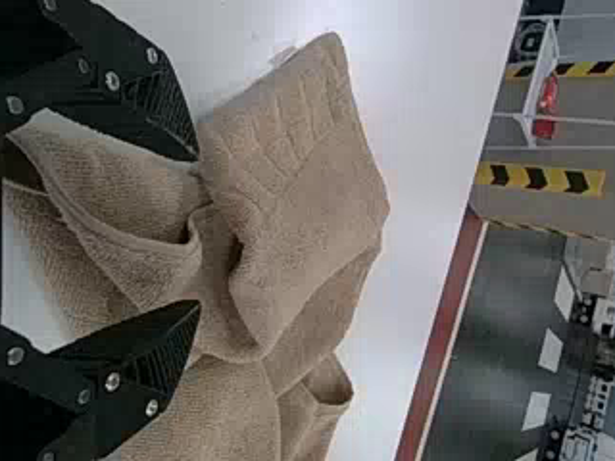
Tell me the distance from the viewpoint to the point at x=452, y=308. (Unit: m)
Approx. 2.86 m.
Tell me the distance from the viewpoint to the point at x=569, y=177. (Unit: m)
Approx. 1.92 m.
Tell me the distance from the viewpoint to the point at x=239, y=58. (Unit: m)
Approx. 0.30 m.
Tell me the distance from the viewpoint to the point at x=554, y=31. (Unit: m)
Approx. 1.92 m.
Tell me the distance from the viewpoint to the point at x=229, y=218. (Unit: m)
Approx. 0.27 m.
